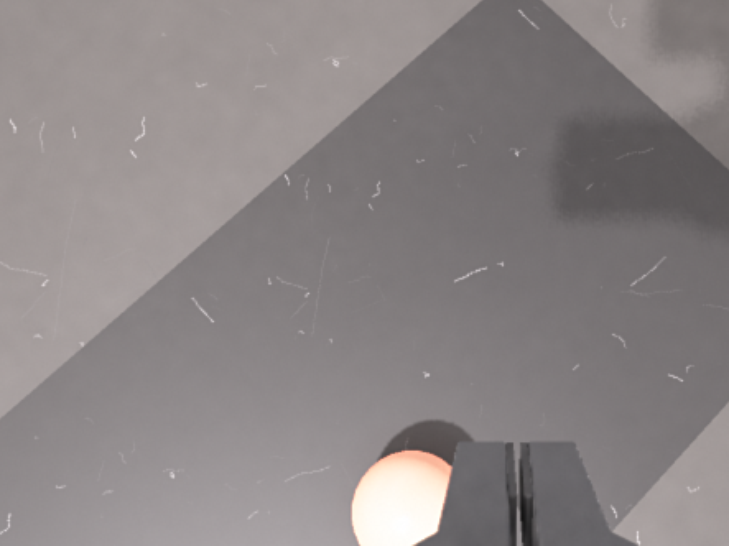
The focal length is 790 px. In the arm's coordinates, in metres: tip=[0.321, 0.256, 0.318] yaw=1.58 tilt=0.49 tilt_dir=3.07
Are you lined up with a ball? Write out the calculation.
Ball: at (400, 499)
Going straight down, the gripper lands at: (467, 454)
Gap right in the picture ≈ -0.032 m
Gap up in the picture ≈ -0.020 m
Picture right, in the arm's axes = (cos(yaw), sin(yaw)) = (cos(1.58), sin(1.58)) = (-0.009, 1.000)
Picture up, in the arm's axes = (-sin(yaw), cos(yaw)) = (-1.000, -0.009)
Move = gap right × picture right + gap up × picture up = -0.032 × (-0.009, 1.000) + (-0.020) × (-1.000, -0.009) = (0.020, -0.032) m
New position = tip + move = (0.321, 0.256) + (0.020, -0.032) = (0.341, 0.224) m
Length of the move = √(0.020² + (-0.032)²) = 0.038 m
Lined up (within 0.02 m)? 0.038 ≥ 0.02, so no
